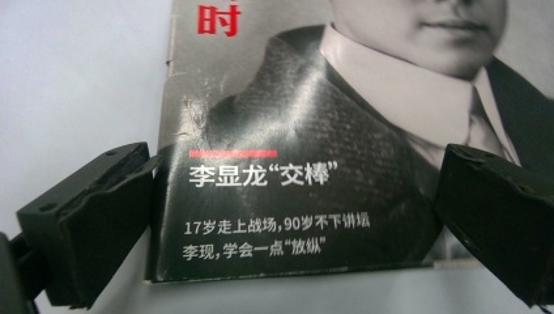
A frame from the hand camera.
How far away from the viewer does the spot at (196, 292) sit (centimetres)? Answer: 7.9 cm.
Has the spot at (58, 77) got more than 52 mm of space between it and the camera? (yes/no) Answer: Yes.
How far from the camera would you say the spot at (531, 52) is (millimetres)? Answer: 129 mm.
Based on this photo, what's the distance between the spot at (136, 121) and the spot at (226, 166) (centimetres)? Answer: 4.2 cm.
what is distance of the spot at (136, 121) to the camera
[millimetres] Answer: 105 mm.
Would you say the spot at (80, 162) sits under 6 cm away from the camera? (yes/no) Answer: No.
